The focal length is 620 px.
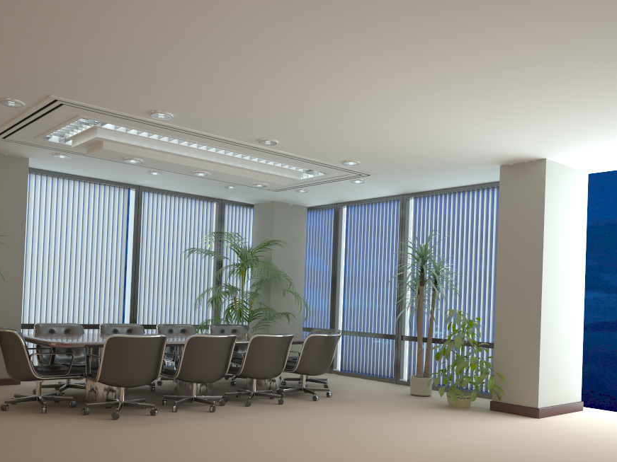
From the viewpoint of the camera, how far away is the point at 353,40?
4.41 metres

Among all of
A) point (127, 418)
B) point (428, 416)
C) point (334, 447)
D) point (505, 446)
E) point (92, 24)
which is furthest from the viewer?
point (428, 416)

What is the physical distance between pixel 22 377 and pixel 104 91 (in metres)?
3.01

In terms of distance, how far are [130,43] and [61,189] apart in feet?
18.2

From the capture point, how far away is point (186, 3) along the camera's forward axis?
3.96m

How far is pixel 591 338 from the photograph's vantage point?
30.6m

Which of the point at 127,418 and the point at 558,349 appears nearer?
the point at 127,418

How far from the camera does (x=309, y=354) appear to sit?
776 centimetres

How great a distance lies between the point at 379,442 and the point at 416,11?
11.8 ft

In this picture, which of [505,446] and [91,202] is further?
[91,202]

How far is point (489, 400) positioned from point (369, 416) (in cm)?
246

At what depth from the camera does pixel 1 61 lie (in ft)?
16.5

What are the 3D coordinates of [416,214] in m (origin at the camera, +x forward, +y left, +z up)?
(10.10, -1.72, 0.25)

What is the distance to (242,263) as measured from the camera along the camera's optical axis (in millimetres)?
10366

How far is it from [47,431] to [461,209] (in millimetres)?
6447

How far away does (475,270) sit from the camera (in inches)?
360

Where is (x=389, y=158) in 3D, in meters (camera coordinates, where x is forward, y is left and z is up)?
(7.78, -0.99, 0.87)

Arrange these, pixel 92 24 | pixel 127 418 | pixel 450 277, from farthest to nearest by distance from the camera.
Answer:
pixel 450 277 → pixel 127 418 → pixel 92 24

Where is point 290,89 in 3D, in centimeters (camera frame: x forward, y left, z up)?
(543, 15, 119)

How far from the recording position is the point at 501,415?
23.7 feet

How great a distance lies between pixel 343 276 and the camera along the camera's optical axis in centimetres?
1117

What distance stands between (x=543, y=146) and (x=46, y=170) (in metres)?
6.81
